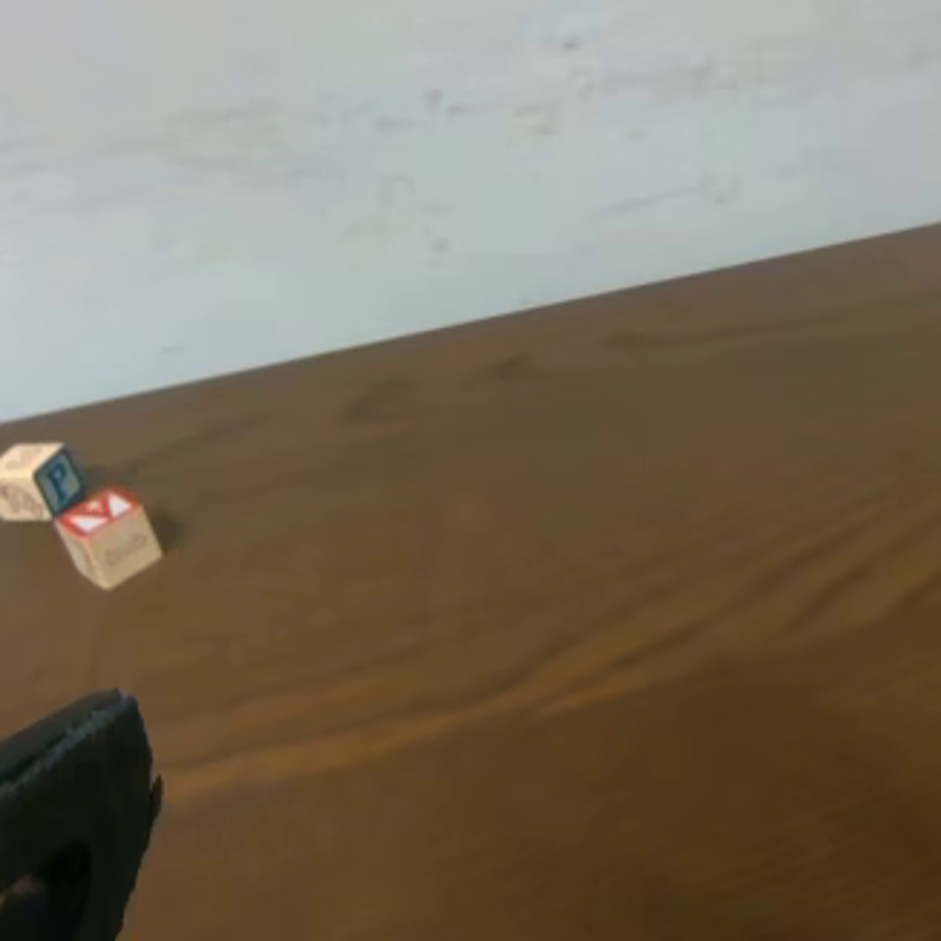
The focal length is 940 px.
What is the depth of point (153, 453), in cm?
52.7
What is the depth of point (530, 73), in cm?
57.7
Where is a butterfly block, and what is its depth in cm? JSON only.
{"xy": [110, 536], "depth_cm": 41.9}
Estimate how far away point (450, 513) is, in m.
0.44
